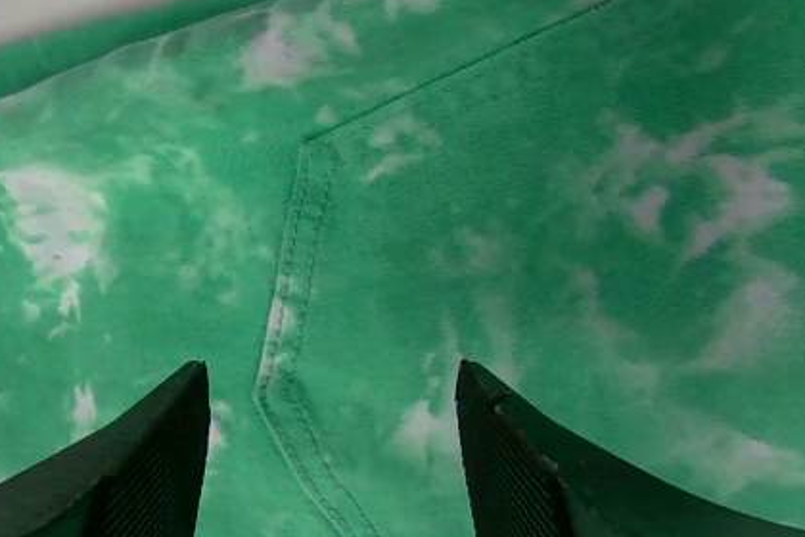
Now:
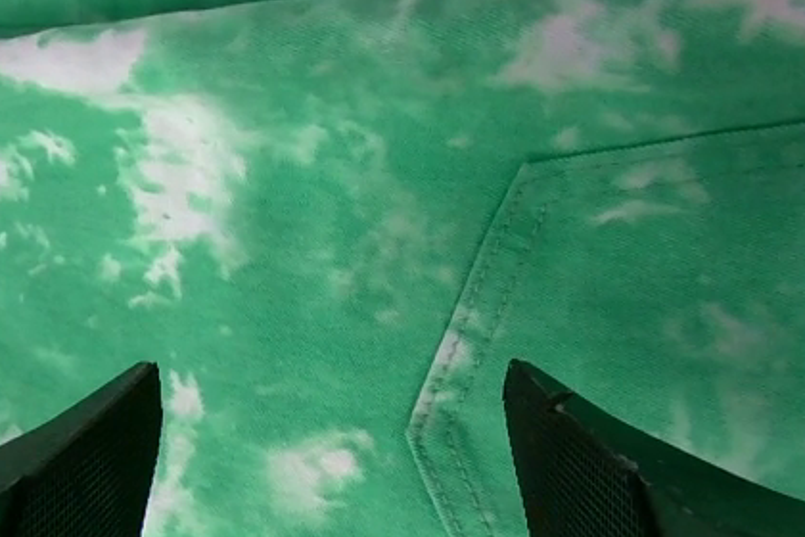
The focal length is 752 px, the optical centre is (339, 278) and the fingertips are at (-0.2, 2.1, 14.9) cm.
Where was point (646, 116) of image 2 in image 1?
[370, 84]
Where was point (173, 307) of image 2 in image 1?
[76, 330]
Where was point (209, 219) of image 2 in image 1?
[90, 247]
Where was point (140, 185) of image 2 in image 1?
[25, 239]
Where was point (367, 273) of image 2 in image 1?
[207, 263]
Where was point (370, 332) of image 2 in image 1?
[216, 313]
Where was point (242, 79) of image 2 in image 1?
[59, 141]
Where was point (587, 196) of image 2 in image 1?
[355, 160]
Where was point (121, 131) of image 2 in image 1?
out of view
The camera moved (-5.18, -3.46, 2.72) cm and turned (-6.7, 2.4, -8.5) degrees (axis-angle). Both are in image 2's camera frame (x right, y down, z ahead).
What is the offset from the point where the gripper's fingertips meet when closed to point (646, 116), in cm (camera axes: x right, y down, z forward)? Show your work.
Same point in image 1: (370, 84)
Lens distortion: small
Corrected for the turn = (370, 84) rotated by (6.7, -2.4, 8.5) degrees = (375, -8)
Disparity in x = 375 − 646 = -271 px
Pixels from centre = 375 − 339 = 36 px
Depth = (focal length × move right − pixels from centre × move ahead) ÷ disparity = (752 × (-5.18) − 36 × 2.72) ÷ (-271) = (-3895.36 − 97.92) ÷ (-271) = -3993.28 ÷ (-271) = 14.7 cm
Right of the camera = (x − centre x) × depth ÷ focal length = (646 − 339) × 14.7 ÷ 752 = 6.0 cm
Down from the camera = (y − centre y) × depth ÷ focal length = (116 − 278) × 14.7 ÷ 752 = -3.2 cm
Offset = (right, down, depth) − fingertips = (6.0, -3.2, 14.7) − (-0.2, 2.1, 14.9) = (6.2, -5.3, -0.2) cm
Between the fingers? no
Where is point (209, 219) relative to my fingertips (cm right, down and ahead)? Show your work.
Same point in image 1: (90, 247)
Lens distortion: small
Corrected for the turn = (90, 247) rotated by (6.7, -2.4, 8.5) degrees = (65, 117)
Disparity in x = 65 − 209 = -144 px
Pixels from centre = 65 − 339 = -274 px
Depth = (focal length × move right − pixels from centre × move ahead) ÷ disparity = (752 × (-5.18) − (-274) × 2.72) ÷ (-144) = (-3895.36 − (-745.28)) ÷ (-144) = -3150.08 ÷ (-144) = 21.9 cm
Right of the camera = (x − centre x) × depth ÷ focal length = (209 − 339) × 21.9 ÷ 752 = -3.8 cm
Down from the camera = (y − centre y) × depth ÷ focal length = (219 − 278) × 21.9 ÷ 752 = -1.7 cm
Offset = (right, down, depth) − fingertips = (-3.8, -1.7, 21.9) − (-0.2, 2.1, 14.9) = (-3.6, -3.8, 7.0) cm
Between the fingers? no
